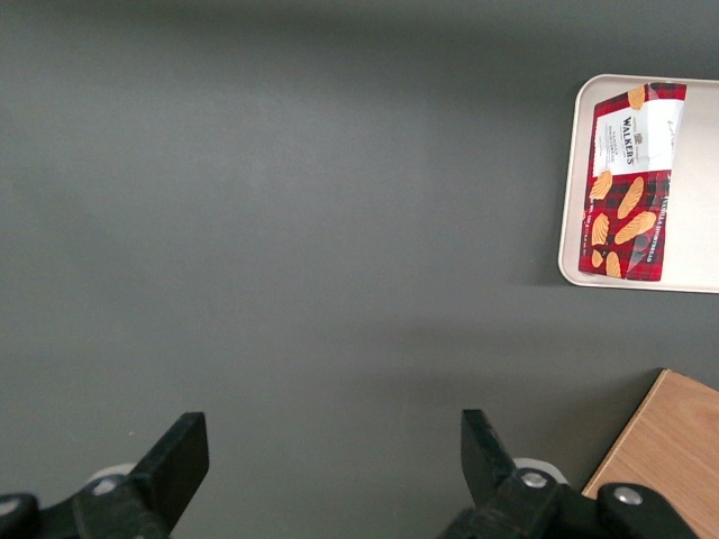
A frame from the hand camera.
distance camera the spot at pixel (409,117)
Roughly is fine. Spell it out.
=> Fifty-five centimetres
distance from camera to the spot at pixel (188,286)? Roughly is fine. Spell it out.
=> Fifty-eight centimetres
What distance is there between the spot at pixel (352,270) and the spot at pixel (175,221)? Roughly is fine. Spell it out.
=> Twenty-four centimetres
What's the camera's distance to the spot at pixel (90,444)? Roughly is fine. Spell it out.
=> Sixty-one centimetres
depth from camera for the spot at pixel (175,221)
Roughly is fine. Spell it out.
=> Fifty-seven centimetres
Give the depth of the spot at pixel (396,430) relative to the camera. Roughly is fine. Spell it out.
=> Sixty centimetres
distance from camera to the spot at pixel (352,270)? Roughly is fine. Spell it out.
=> Fifty-eight centimetres
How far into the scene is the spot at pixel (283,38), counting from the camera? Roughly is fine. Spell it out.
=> Fifty-four centimetres
